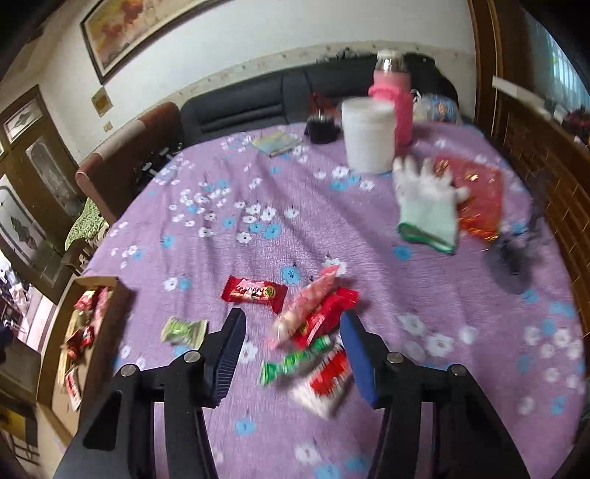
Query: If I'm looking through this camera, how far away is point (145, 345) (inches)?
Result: about 9.1in
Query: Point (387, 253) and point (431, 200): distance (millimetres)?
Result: about 93mm
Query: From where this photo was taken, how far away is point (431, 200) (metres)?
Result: about 0.232m
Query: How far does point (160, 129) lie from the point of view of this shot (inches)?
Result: about 51.2in
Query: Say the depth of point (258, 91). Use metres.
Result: about 1.136m
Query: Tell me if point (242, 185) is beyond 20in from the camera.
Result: no
